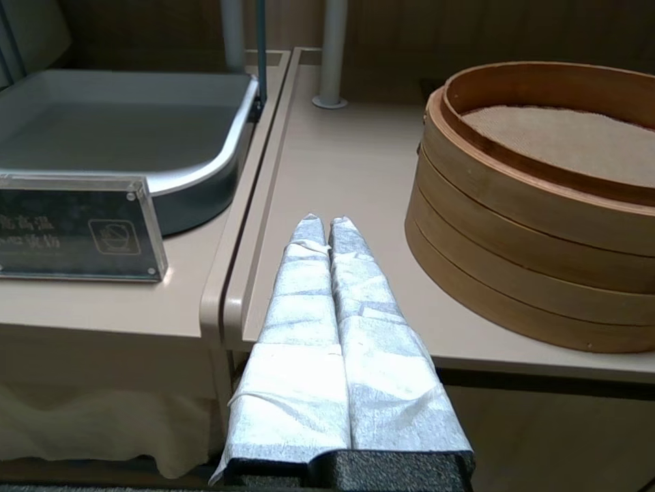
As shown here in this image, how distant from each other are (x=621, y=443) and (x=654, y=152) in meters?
0.25

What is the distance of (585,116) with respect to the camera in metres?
0.45

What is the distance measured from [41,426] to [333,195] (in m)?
0.38

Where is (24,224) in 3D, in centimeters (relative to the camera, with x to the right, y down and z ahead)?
(-23.4, -1.7, 32.0)

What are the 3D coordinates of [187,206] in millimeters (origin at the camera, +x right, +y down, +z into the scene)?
(-127, -36, 393)

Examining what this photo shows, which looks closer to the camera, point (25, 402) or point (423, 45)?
point (25, 402)

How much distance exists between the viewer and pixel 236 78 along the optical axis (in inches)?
23.58

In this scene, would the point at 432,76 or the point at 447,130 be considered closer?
the point at 447,130

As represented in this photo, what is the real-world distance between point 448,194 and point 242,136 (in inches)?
9.23

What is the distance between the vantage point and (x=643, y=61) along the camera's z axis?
2.593ft

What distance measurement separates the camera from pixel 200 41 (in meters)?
0.76

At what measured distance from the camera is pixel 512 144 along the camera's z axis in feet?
1.32

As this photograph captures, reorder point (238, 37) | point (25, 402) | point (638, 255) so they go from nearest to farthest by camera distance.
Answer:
1. point (638, 255)
2. point (25, 402)
3. point (238, 37)

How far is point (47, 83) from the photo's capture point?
590mm

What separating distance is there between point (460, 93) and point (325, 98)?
0.885 ft

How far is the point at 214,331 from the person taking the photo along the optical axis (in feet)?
1.04

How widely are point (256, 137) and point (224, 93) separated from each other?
0.13 m

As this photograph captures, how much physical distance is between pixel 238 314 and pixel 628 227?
0.25 metres

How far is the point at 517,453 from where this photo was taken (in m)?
0.41

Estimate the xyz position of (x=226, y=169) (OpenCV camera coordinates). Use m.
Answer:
(-0.098, -0.074, 0.423)

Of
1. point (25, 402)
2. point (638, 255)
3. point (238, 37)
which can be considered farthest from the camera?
point (238, 37)

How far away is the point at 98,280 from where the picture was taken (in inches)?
13.99

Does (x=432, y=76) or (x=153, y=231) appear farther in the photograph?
(x=432, y=76)
